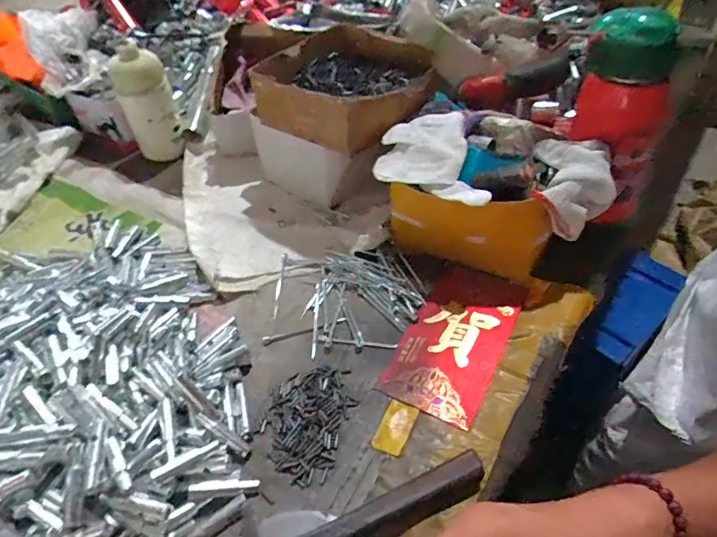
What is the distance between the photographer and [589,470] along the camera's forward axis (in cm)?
74.2

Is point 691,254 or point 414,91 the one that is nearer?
point 414,91

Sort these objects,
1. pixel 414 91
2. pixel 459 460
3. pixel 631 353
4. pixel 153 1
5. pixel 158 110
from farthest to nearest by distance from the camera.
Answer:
pixel 153 1, pixel 631 353, pixel 158 110, pixel 414 91, pixel 459 460

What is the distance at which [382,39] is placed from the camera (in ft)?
1.929

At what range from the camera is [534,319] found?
1.447ft

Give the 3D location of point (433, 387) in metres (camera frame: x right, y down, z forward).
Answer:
(0.065, 0.102, 0.400)

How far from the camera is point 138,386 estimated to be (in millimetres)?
386

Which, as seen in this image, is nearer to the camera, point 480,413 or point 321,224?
point 480,413

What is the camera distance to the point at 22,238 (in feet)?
1.854

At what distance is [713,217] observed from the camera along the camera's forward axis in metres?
1.215

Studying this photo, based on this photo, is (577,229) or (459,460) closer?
(459,460)

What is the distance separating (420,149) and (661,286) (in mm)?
591

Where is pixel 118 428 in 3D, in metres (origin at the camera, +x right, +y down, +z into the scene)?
(-0.181, 0.121, 0.352)

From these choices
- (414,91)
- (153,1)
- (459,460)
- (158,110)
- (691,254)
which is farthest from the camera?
(691,254)

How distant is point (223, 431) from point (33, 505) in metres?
0.129

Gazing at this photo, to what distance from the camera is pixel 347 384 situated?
16.20 inches

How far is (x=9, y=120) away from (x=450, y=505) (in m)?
0.853

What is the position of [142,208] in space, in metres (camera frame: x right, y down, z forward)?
(-0.282, -0.078, 0.606)

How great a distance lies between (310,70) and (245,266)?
25.2 cm

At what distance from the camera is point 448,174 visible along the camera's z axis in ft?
1.479

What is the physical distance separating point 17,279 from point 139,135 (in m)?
0.254

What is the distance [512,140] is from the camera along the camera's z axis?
0.502m

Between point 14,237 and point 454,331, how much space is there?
21.01 inches
